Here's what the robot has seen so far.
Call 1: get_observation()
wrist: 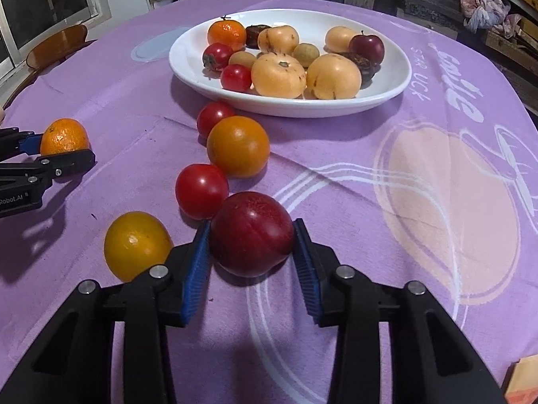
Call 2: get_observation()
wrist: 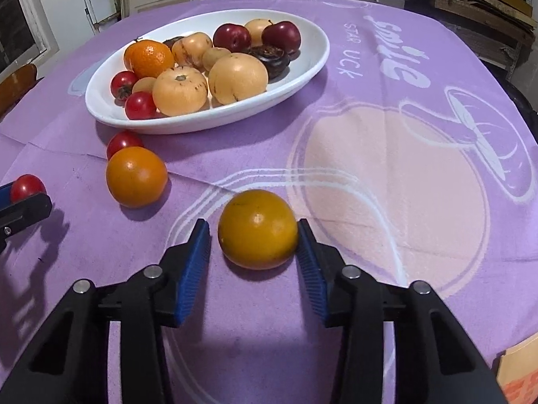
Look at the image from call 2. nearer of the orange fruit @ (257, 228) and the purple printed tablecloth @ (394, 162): the orange fruit
